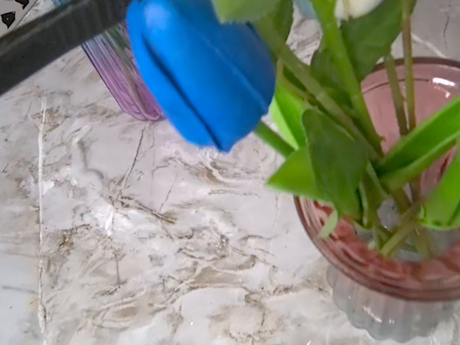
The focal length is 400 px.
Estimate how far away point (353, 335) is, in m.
0.343
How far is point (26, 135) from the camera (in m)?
0.546
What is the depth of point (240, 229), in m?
0.408
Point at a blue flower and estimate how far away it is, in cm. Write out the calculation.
Pixel: (204, 62)
Edges: (155, 98), (231, 23)
Size in the image = √((231 − 155)² + (98 − 23)²) = 107 px
Physical size ≈ 2.5 cm
Distance = focal length × physical size ÷ size in the image = 400 × 2.5 ÷ 107 = 9.3 cm
